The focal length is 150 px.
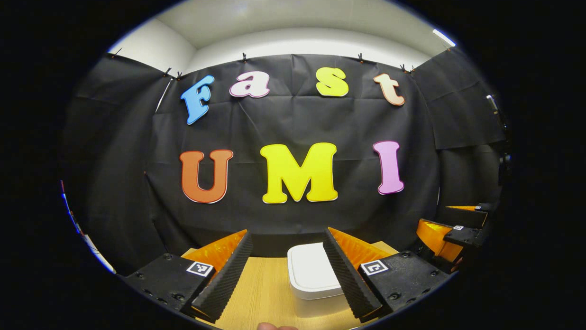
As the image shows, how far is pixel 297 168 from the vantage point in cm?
67.0

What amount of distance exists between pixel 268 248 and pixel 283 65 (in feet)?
3.54

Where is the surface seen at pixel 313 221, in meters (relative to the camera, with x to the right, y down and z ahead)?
(0.094, 0.287, 0.633)

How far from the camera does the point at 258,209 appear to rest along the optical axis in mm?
639

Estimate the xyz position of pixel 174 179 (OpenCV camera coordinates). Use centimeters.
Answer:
(-60.1, 8.0, 59.3)

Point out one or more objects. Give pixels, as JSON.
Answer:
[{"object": "desktop", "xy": [268, 292]}, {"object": "white garbage bin", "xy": [315, 278]}]

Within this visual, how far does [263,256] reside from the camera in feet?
2.04

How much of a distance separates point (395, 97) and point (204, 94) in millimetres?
1063

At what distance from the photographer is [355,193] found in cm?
64.2

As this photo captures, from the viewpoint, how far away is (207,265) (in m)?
0.06

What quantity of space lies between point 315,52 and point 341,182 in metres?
0.88

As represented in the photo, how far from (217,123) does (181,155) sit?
0.27 metres

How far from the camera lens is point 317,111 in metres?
0.69

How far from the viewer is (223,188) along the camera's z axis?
635 millimetres

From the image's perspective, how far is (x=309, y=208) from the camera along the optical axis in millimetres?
644
